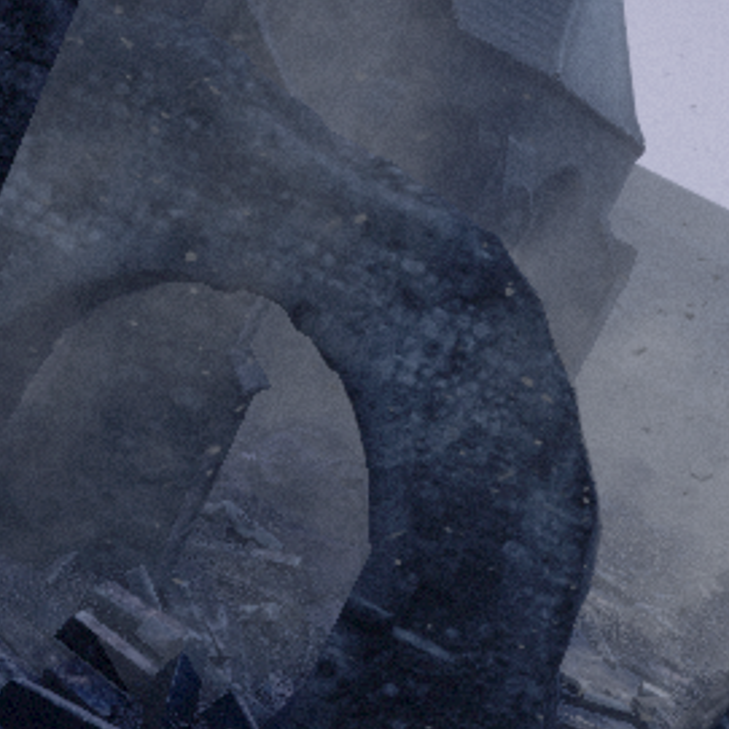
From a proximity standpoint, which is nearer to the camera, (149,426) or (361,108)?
(149,426)

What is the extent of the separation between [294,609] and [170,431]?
2.14m

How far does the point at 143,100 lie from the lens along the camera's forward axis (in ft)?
19.5

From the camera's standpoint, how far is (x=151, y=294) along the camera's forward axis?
24.6 feet

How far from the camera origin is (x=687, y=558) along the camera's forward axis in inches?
692

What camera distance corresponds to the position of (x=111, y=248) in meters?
6.03

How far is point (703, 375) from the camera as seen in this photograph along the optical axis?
2972cm

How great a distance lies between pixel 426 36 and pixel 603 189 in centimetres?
451

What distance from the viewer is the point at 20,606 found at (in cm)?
672

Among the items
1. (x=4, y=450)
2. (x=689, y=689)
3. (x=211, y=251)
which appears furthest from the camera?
(x=689, y=689)

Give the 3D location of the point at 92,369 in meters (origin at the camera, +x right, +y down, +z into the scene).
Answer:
(-2.10, 0.02, 7.65)

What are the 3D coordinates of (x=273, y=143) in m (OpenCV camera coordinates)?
(-0.53, -1.43, 5.75)

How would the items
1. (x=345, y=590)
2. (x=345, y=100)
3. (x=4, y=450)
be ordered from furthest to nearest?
(x=345, y=100) → (x=345, y=590) → (x=4, y=450)

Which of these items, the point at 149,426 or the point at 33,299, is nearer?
the point at 33,299

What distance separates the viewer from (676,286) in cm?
3237

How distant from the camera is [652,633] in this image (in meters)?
11.6

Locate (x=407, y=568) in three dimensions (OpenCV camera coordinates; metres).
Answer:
(0.32, 1.28, 5.54)

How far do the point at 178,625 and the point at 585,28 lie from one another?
539 inches

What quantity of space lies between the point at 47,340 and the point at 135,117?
1.84 m

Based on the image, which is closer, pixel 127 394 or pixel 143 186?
pixel 143 186

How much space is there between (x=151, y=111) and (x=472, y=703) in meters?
4.30

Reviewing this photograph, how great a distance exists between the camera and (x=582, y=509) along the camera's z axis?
534 cm

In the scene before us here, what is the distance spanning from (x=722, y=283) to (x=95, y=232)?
31760mm
